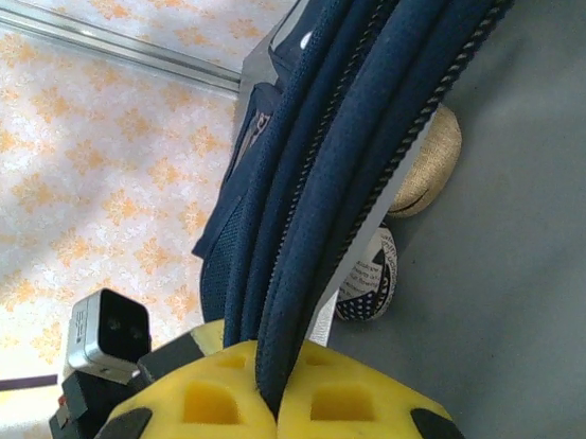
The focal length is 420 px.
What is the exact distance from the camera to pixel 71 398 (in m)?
0.189

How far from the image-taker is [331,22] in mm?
70

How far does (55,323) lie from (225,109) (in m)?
0.454

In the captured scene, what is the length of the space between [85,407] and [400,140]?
0.189m

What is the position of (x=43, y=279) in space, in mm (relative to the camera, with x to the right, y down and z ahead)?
(-367, 88, 597)

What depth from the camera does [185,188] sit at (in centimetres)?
71.6

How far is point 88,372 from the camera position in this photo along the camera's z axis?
227mm

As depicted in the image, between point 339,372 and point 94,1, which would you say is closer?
point 339,372

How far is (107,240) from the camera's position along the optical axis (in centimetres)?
64.6

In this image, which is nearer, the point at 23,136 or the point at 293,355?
the point at 293,355

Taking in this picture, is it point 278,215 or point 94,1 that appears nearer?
point 278,215

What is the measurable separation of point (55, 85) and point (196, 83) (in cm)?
22.7

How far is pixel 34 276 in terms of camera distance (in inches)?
23.31

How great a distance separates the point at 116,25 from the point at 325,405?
70.9cm

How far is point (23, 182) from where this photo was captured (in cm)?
59.4

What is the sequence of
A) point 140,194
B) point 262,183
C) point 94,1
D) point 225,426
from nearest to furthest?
point 225,426
point 262,183
point 94,1
point 140,194

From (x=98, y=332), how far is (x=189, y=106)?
573 mm

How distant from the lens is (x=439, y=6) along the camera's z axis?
0.050m

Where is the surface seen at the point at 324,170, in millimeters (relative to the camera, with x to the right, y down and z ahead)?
(4, -7, 58)

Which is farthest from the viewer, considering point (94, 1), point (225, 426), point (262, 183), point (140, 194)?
point (140, 194)

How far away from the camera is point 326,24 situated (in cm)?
7.0

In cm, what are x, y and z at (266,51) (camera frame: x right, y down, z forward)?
(-4.0, -25.1, 60.9)

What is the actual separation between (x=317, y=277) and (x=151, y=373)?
0.541 ft
